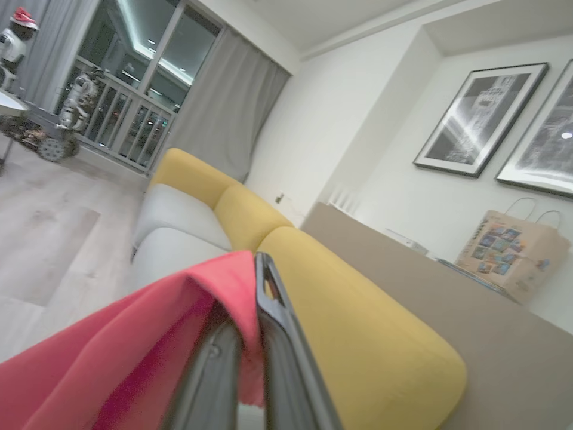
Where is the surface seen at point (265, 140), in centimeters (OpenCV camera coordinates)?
(-24.1, -86.0, 349.4)

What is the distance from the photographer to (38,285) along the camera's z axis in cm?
111.9

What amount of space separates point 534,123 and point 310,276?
1282mm

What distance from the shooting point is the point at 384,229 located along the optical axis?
194.4cm

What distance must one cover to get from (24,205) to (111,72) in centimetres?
229.5

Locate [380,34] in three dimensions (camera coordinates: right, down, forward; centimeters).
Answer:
(75.3, -145.5, 250.4)

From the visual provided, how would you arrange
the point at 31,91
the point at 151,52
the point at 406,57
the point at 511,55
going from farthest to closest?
the point at 151,52 > the point at 31,91 > the point at 406,57 > the point at 511,55

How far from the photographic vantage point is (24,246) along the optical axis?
128.2 centimetres

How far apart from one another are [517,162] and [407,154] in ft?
2.183

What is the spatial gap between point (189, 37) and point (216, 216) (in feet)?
7.735

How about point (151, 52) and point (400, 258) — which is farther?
point (151, 52)

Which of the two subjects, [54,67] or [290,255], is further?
[54,67]

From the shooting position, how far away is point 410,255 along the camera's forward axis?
134.4 cm

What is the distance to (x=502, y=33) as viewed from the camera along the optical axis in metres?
1.764

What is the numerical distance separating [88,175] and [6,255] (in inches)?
75.00

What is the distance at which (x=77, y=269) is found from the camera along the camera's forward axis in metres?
1.361

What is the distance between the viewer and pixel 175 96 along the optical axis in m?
3.537

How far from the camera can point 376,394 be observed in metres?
0.851

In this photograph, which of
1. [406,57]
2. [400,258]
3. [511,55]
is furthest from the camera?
[406,57]

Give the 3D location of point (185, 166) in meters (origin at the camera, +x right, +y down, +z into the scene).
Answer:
(-0.930, -0.444, 2.681)

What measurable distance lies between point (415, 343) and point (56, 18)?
3895 mm

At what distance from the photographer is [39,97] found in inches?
108.58

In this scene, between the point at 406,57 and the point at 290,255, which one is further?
the point at 406,57
